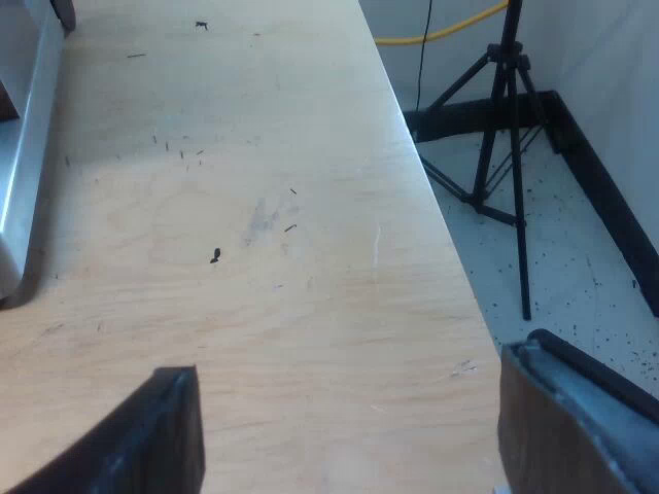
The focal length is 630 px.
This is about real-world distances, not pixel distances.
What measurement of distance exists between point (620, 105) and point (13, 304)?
1.24 metres

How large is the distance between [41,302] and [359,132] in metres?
0.27

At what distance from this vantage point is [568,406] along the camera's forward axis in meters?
0.09

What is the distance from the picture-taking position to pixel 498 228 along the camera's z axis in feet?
4.66

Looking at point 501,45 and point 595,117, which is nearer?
point 501,45

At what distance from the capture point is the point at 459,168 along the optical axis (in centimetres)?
154.6

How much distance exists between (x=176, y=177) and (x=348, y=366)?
211mm

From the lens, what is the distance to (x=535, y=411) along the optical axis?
100 millimetres

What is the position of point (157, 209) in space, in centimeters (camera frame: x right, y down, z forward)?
(-13.3, -3.6, 46.3)

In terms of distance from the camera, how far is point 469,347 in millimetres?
383

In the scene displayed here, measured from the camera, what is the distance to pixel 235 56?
0.58 meters

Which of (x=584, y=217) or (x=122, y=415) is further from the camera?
(x=584, y=217)

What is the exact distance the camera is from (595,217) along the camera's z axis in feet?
4.77

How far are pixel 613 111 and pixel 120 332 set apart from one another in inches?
48.64

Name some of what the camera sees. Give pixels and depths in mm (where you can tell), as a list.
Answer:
- black tripod [515, 154]: 1234 mm
- yellow cable [443, 34]
- pale speckled floor [577, 257]: 1381 mm

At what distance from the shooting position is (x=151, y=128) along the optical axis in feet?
1.71

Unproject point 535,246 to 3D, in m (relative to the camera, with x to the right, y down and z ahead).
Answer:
(0.439, -0.027, 1.405)

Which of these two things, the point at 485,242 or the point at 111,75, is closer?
the point at 111,75
